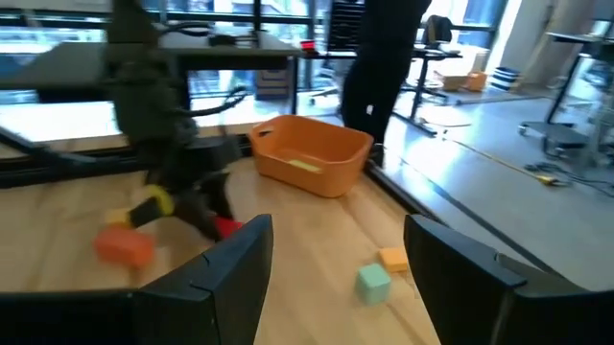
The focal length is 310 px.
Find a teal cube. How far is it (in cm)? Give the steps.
Position in the image: (374, 281)
Edges: (367, 265), (379, 302)
Size in the image = √((379 - 367)² + (302 - 265)²) = 39 px
Real size ≈ 4.2 cm
Distance from the camera = focal length × real size / size in the image = 310 × 4.2 / 39 = 33.4 cm
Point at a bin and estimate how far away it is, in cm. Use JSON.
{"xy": [310, 152], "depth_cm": 65.4}
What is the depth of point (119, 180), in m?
0.53
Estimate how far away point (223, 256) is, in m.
0.07
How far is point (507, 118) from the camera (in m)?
3.83
